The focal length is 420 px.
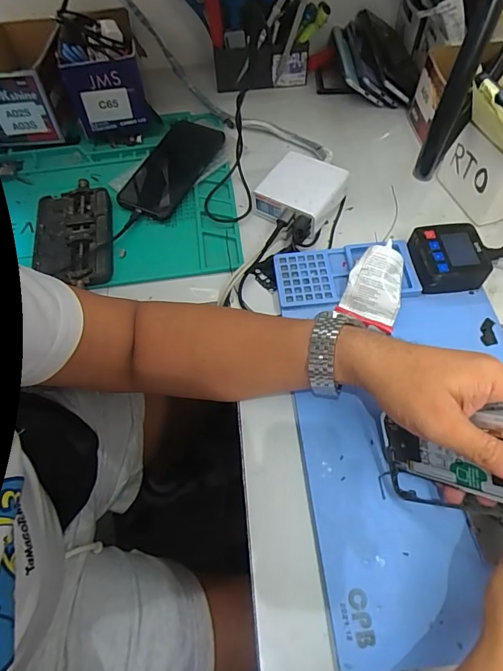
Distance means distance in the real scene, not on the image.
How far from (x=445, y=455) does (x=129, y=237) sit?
0.41m

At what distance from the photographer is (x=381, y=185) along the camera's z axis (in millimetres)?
561

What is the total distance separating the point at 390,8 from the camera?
0.65m

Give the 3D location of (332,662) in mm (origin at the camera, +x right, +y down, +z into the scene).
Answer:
(59, 239, 311)

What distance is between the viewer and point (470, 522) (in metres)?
0.34

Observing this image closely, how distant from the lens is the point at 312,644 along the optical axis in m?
0.32

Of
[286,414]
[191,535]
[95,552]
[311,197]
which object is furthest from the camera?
[191,535]

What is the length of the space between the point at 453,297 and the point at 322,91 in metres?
0.40

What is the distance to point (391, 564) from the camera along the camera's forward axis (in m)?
0.34

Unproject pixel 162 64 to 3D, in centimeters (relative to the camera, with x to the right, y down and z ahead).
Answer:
(-14.9, -45.3, 71.0)

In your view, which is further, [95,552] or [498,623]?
[95,552]

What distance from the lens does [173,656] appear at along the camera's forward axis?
47.1 cm

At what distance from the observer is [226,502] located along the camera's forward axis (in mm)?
1071

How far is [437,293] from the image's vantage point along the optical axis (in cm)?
45.3

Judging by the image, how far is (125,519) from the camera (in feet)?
3.55

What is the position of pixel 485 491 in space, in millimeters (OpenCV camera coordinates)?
(171, 114, 311)

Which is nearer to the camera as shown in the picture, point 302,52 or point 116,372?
point 116,372

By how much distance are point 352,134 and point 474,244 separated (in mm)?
286

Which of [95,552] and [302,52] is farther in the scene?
[302,52]

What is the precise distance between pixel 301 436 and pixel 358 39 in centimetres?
61.6

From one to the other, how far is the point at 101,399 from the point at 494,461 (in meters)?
0.52

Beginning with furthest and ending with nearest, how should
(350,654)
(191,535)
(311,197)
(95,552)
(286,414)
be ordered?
(191,535)
(95,552)
(311,197)
(286,414)
(350,654)

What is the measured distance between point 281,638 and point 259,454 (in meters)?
0.14
